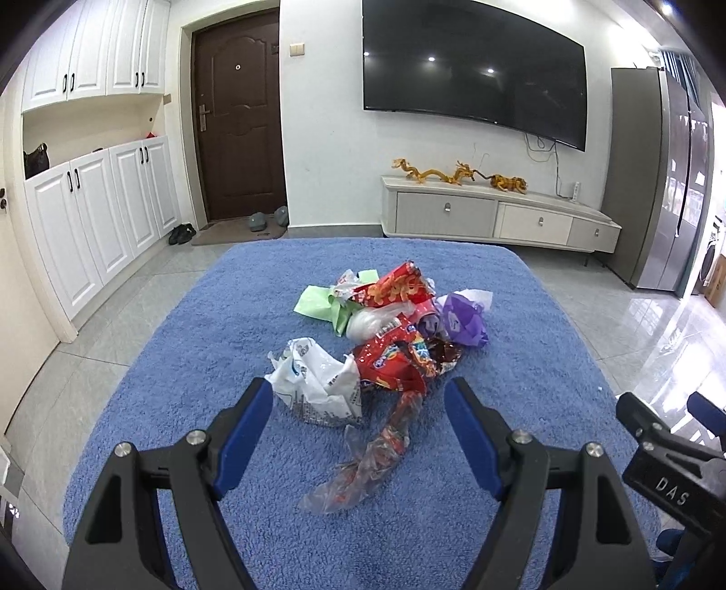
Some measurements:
Along the optical axis, point (234, 368) lies beyond the white plastic bag at pixel (318, 381) by 6.8 cm.
Relative to the camera, the purple bag at pixel (463, 318) sits at a depth of 23.5 cm.
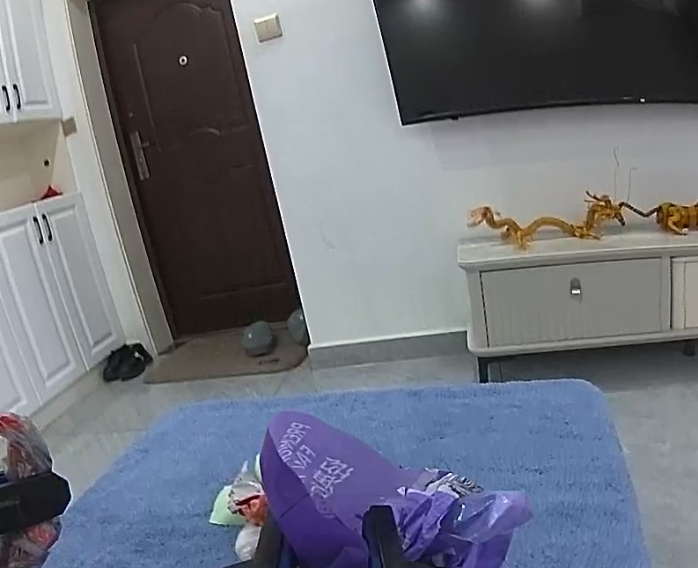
Along the optical axis, point (160, 480) lies beyond point (277, 547) by 45.7 cm.
Relative to the camera, the purple plastic bag at pixel (335, 487) sits at a depth of 11.4 cm.
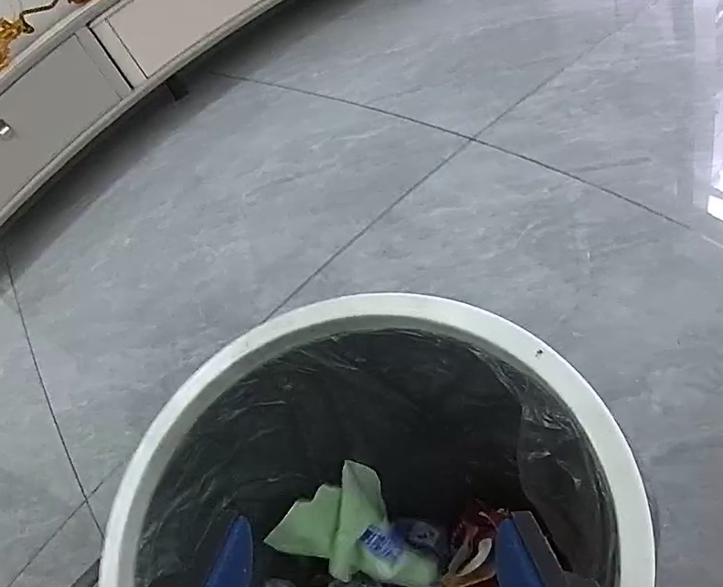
Along the optical axis, the dark bag at pixel (384, 387) lies beyond the round white bin at pixel (621, 469) by 11.2 cm.
Relative to the camera, the grey tiled floor at pixel (475, 186) sits at a depth of 80.4 cm.
